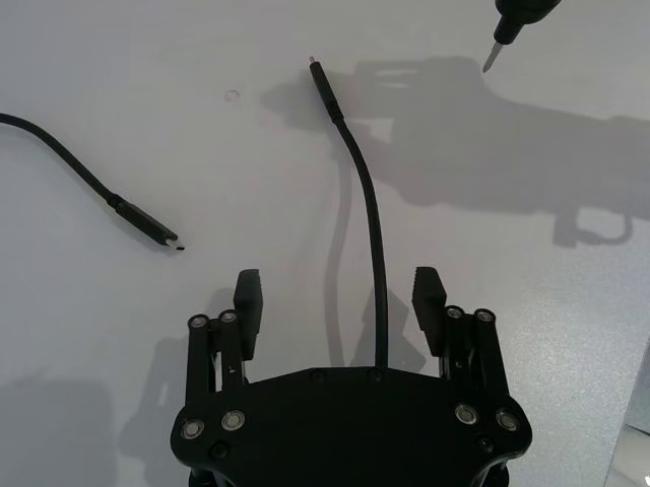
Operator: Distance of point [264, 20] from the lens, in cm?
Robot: 25.3 cm
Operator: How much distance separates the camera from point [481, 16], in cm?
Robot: 29.2 cm
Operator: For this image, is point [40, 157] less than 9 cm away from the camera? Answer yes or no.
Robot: No
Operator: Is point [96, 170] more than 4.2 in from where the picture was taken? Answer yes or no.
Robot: Yes
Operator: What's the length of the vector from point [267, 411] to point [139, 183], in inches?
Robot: 5.4 in
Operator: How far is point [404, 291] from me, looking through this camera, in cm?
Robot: 19.2 cm
